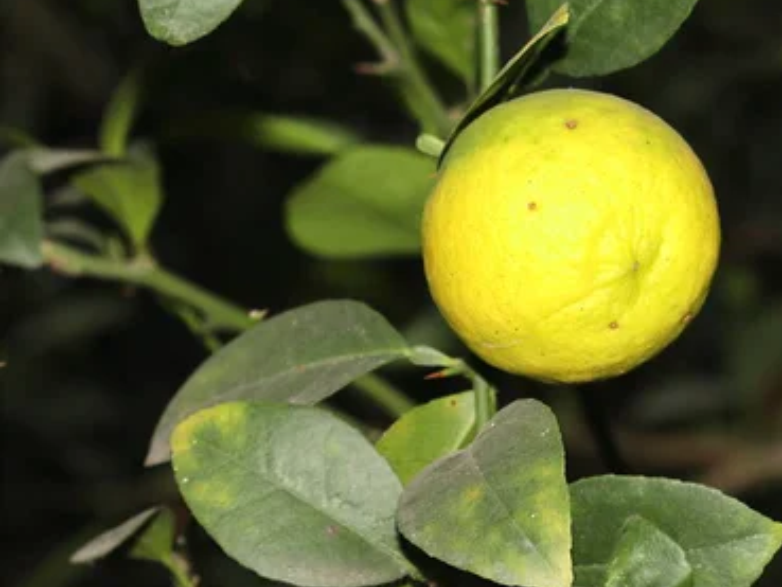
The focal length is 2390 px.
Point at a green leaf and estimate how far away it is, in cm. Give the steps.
Pixel: (287, 363)
Edge pixels: (155, 427), (388, 325)
Size in pixels = sqrt((388 - 155)^2 + (427 - 325)^2) = 254 px
Actual size ≈ 5.2 cm
Distance = focal length * actual size / size in pixels = 2390 * 5.2 / 254 = 48.9 cm
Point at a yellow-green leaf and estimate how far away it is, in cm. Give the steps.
Pixel: (291, 494)
Edge pixels: (176, 427), (412, 568)
Size in pixels = sqrt((412 - 176)^2 + (568 - 427)^2) = 275 px
Actual size ≈ 5.3 cm
Distance = focal length * actual size / size in pixels = 2390 * 5.3 / 275 = 46.1 cm
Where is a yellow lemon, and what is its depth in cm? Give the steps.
Pixel: (571, 236)
Edge pixels: (433, 291), (708, 179)
Size in pixels = sqrt((708 - 433)^2 + (291 - 179)^2) = 297 px
Actual size ≈ 5.8 cm
Distance = focal length * actual size / size in pixels = 2390 * 5.8 / 297 = 46.7 cm
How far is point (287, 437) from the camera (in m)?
0.465
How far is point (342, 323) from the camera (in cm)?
49.4
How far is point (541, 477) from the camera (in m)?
0.436
